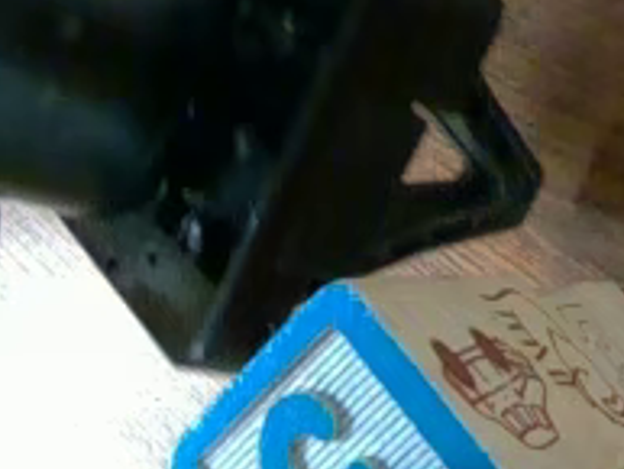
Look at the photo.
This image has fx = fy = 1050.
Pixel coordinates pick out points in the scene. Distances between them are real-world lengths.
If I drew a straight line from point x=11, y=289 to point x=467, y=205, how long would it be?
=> roughly 7.2 inches
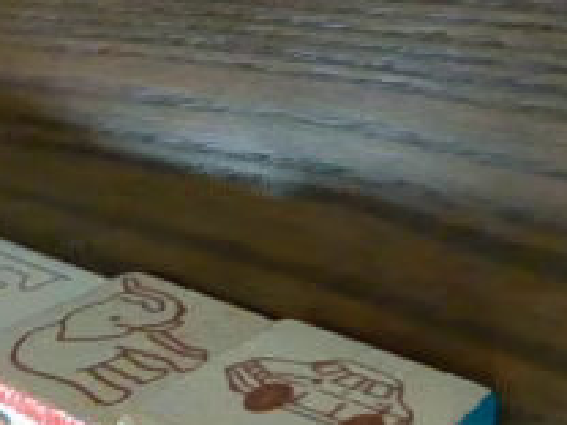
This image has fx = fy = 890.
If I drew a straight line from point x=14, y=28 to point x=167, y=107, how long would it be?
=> roughly 1.2 inches
